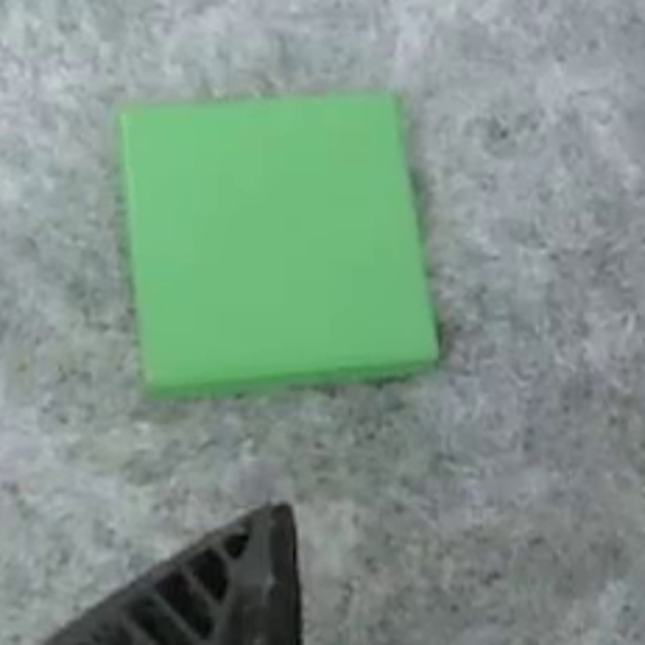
- the green square near (x=280, y=238) width (real): 4cm.
- depth at the green square near (x=280, y=238): 16cm.
